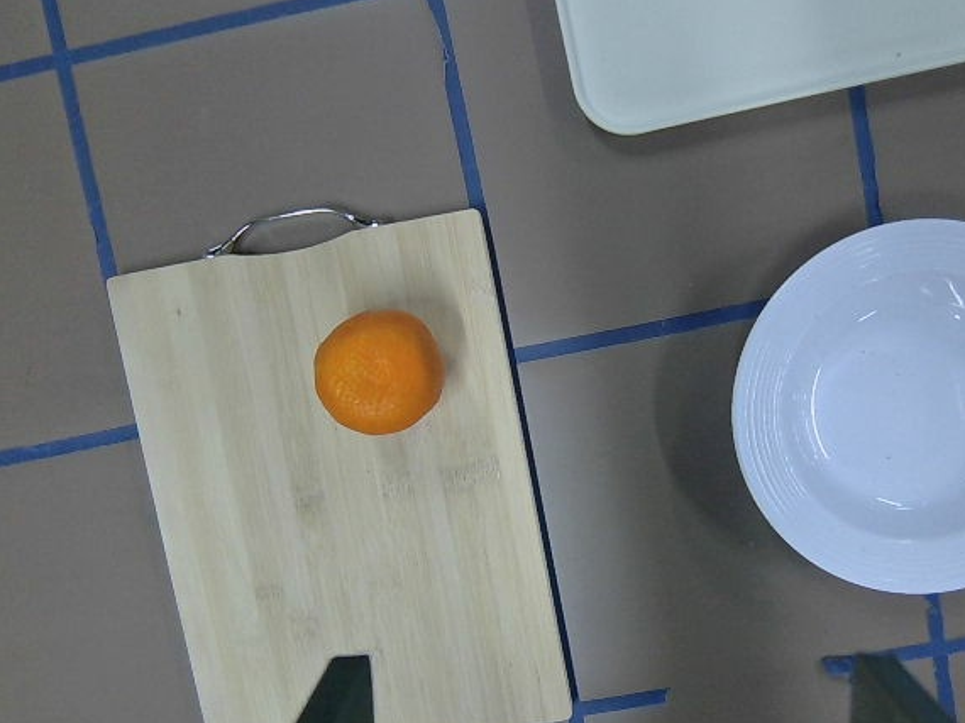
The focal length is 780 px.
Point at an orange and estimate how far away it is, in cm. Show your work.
Pixel: (380, 373)
Endpoints: (322, 400), (436, 343)
Size in the image = sqrt((436 - 322)**2 + (400 - 343)**2) = 127 px
Actual size ~ 6.9 cm
Depth = focal length * actual size / size in the image = 780 * 6.9 / 127 = 42.4 cm
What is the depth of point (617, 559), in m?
0.511
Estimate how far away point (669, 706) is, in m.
0.519
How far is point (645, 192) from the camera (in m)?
0.488
